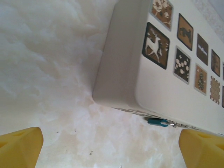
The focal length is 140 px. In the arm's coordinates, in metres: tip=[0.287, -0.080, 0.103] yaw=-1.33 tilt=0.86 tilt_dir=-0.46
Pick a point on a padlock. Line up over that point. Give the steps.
Padlock: pixel (157, 122)
Where the gripper would land: (65, 122)
Gap right in the image ≈ 0.138 m
Gap up in the image ≈ -0.004 m
Image right, in the arm's axes = (cos(yaw), sin(yaw)) = (cos(-1.33), sin(-1.33)) = (0.238, -0.971)
Image up, in the arm's axes = (-sin(yaw), cos(yaw)) = (0.971, 0.238)
Move = gap right · image right + gap up · image up = 0.138 · (0.238, -0.971) + (-0.004) · (0.971, 0.238) = (0.029, -0.135) m
Goal = tip + move = (0.287, -0.080) + (0.029, -0.135) = (0.316, -0.215) m
Length of the move = √(0.029² + (-0.135)²) = 0.138 m
Lined up before moving (within 0.02 m)? 0.138 ≥ 0.02, so no
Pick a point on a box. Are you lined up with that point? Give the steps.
Box: pixel (122, 70)
Where the gripper would land: (65, 122)
Gap right in the image ≈ 0.037 m
Gap up in the image ≈ 0.058 m
Image right, in the arm's axes = (cos(yaw), sin(yaw)) = (cos(-1.33), sin(-1.33)) = (0.238, -0.971)
Image up, in the arm's axes = (-sin(yaw), cos(yaw)) = (0.971, 0.238)
Move = gap right · image right + gap up · image up = 0.037 · (0.238, -0.971) + 0.058 · (0.971, 0.238) = (0.065, -0.022) m
Goal = tip + move = (0.287, -0.080) + (0.065, -0.022) = (0.352, -0.102) m
Length of the move = √(0.065² + (-0.022)²) = 0.069 m
Lined up (within 0.02 m)? 0.069 ≥ 0.02, so no
